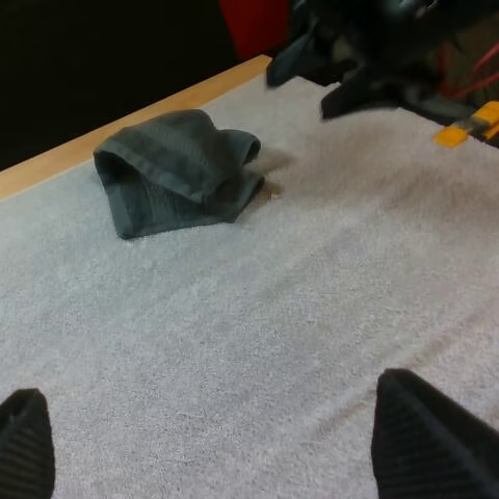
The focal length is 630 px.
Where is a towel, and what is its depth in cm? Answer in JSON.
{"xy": [172, 174], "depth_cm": 62.5}
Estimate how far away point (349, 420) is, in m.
0.439
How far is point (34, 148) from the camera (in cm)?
104.8
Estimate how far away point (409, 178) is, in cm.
65.8
